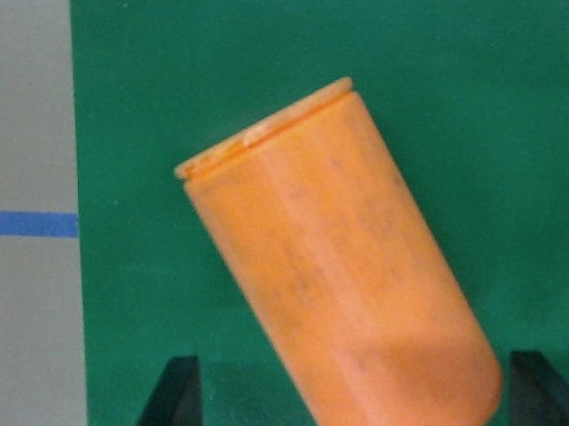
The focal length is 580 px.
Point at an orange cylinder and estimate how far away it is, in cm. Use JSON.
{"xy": [302, 200], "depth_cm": 13.2}
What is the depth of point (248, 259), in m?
0.138
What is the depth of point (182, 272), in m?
0.159
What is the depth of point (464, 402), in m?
0.143
